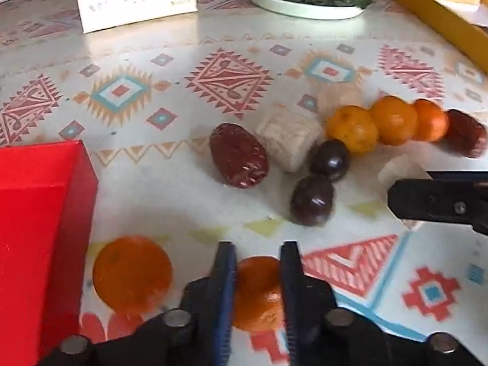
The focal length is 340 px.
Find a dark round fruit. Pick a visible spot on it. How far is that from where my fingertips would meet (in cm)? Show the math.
Where the fingertips would meet: at (257, 251), depth ≈ 13.1 cm
Dark round fruit: at (330, 161), depth ≈ 18.5 cm
Forward = object depth - fingertip depth = 18.5 - 13.1 = 5.4 cm
Right of the fingertips ≈ 4.1 cm
Down from the fingertips ≈ -3.6 cm
Distance = sqrt(forward^2 + right^2 + down^2) = sqrt(5.4^2 + 4.1^2 + (-3.6)^2) = 7.7 cm
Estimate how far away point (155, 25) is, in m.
0.35
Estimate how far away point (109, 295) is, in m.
0.12
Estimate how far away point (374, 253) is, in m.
0.17
